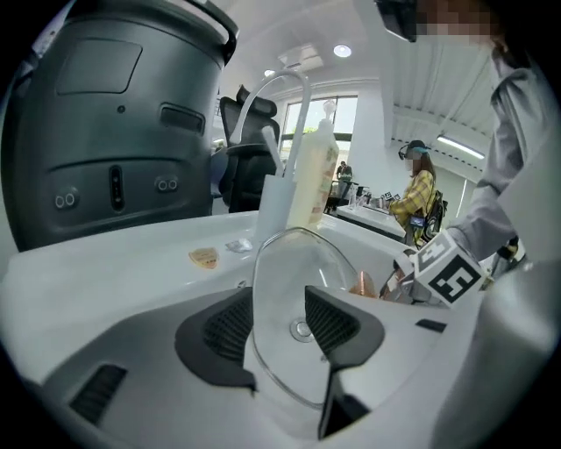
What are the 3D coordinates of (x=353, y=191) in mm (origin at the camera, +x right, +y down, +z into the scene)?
(538, -234, 885)

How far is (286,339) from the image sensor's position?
20.7 centimetres

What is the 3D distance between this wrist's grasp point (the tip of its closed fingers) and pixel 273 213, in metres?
0.131

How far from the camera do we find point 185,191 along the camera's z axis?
0.996ft

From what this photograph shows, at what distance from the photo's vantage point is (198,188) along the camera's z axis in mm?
346

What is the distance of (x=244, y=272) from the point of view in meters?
0.174

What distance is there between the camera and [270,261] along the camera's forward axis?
8.44 inches

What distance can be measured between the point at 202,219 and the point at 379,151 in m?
4.692

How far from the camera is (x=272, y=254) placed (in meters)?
0.214

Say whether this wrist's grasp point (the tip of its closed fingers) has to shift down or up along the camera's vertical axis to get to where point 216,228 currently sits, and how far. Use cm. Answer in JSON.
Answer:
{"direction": "up", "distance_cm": 4.5}

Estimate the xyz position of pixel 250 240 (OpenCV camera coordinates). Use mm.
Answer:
(-52, 30, 224)

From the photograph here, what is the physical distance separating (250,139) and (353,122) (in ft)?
15.544

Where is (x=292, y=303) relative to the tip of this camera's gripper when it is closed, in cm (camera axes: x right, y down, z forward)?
(2.1, 13.7, 17.5)

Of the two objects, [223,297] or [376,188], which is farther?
[376,188]

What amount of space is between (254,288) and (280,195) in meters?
0.155

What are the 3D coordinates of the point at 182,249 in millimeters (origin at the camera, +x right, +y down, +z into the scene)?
(-136, 36, 159)

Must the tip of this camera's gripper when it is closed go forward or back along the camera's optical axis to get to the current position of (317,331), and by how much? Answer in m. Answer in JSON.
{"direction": "back", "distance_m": 0.038}

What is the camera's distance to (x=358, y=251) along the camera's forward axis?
319 mm

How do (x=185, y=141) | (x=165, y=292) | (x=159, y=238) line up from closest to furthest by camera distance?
(x=165, y=292) → (x=159, y=238) → (x=185, y=141)

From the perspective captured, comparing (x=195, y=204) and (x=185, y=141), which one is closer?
(x=185, y=141)

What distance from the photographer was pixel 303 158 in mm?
271

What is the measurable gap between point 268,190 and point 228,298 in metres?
0.170

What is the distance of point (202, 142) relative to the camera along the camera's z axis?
0.997 feet

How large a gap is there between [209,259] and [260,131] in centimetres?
95.9

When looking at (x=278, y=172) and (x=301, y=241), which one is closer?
(x=278, y=172)

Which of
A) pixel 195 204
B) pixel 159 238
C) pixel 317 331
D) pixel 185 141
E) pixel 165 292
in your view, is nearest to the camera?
pixel 317 331
